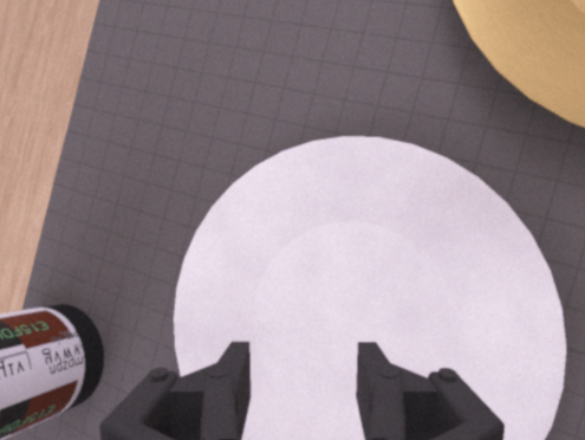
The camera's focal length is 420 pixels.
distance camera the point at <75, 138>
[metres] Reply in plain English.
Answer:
Maybe 0.275 meters.
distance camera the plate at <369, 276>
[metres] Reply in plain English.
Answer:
The camera is 0.204 meters from the plate at <369, 276>.
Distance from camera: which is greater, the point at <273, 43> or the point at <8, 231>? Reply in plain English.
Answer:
The point at <8, 231>, it's more distant.
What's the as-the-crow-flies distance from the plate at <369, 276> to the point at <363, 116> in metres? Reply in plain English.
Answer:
Straight line: 0.081 meters.
